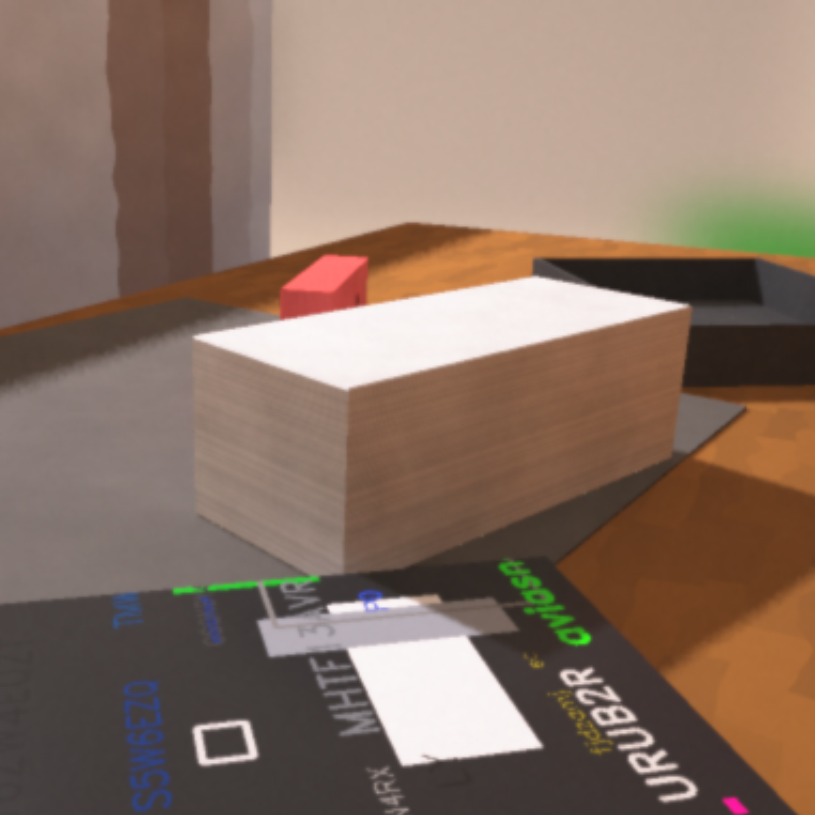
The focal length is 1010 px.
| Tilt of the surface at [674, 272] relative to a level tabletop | 90° |
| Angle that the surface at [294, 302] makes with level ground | 89° |
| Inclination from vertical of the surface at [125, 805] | 90° |
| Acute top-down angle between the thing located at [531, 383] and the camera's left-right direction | 46° |
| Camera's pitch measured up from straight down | 72° |
